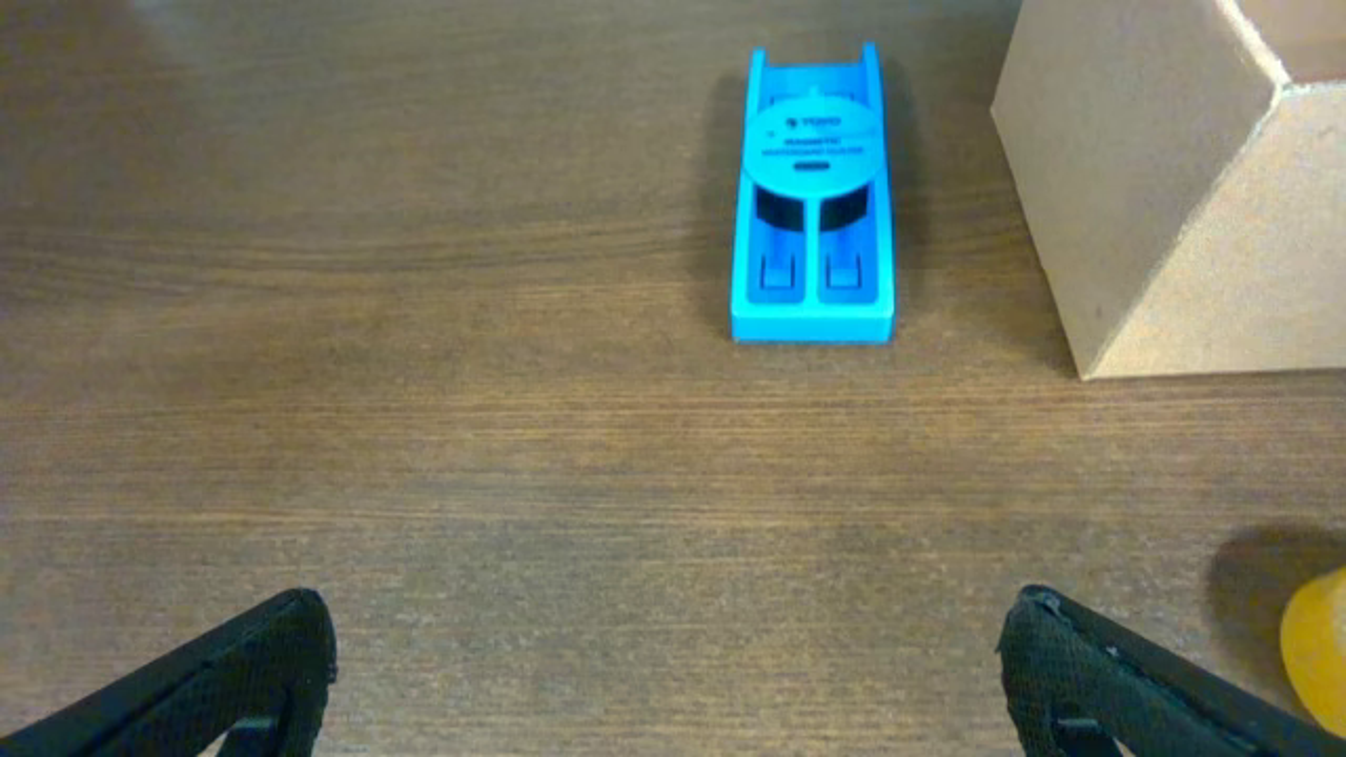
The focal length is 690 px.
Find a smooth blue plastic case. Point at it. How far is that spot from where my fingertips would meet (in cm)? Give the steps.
Where the fingertips would meet: at (667, 622), depth ≈ 9.5 cm
Smooth blue plastic case: at (814, 263), depth ≈ 22.6 cm
Forward = object depth - fingertip depth = 22.6 - 9.5 = 13.1 cm
Right of the fingertips ≈ 4.7 cm
Down from the fingertips ≈ -7.2 cm
Distance = √(forward² + right² + down²) = √(13.1² + 4.7² + (-7.2)²) = 15.7 cm
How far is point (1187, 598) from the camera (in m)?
0.178
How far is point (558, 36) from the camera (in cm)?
35.6
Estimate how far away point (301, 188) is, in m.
0.321
